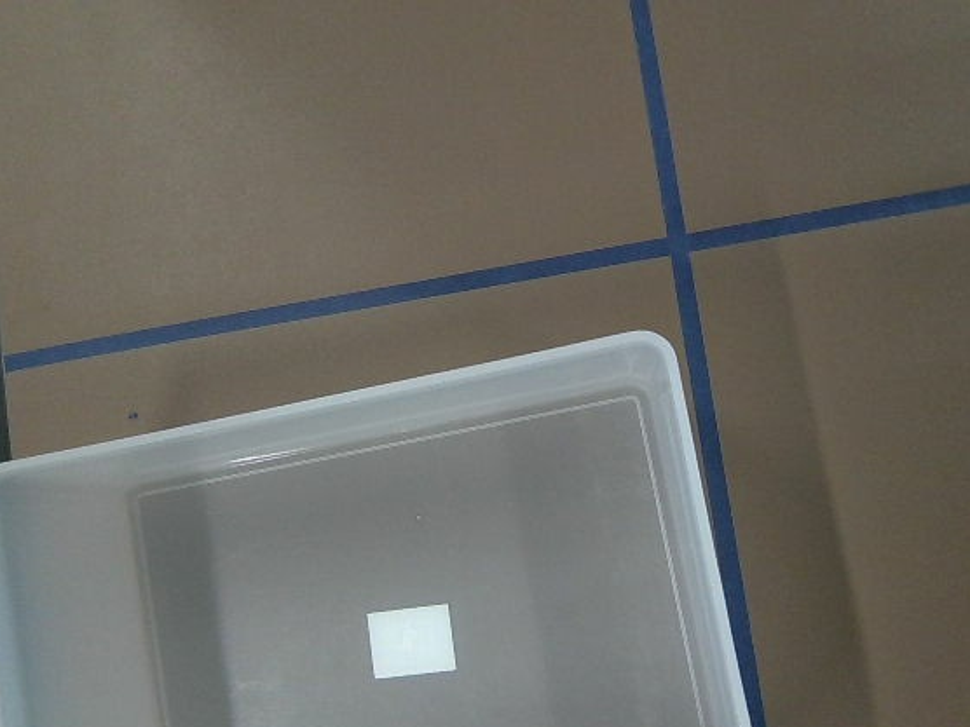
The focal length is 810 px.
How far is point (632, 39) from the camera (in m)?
0.441
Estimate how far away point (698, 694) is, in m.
0.416
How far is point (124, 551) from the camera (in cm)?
45.8
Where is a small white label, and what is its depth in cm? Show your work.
Location: (410, 642)
Endpoints: (371, 646), (452, 637)
Apparent size = sqrt((452 - 371)^2 + (646 - 637)^2) = 81 px
Actual size: about 4.5 cm
Distance = focal length * actual size / apparent size = 810 * 4.5 / 81 = 45.0 cm
